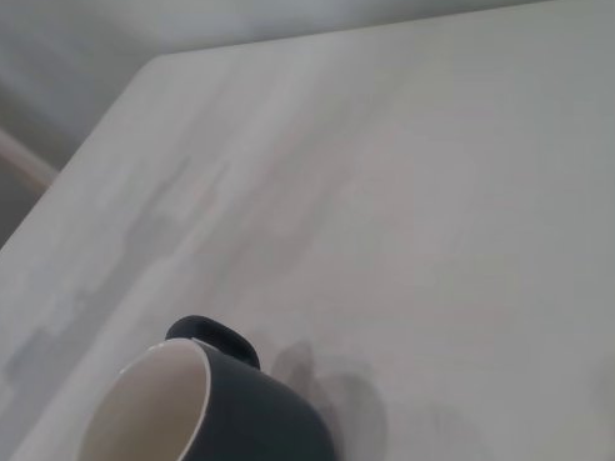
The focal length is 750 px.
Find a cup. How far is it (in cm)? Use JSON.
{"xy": [199, 445], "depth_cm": 29.0}
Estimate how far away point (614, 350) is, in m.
0.304
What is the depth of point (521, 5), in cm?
48.5
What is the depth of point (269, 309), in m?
0.449
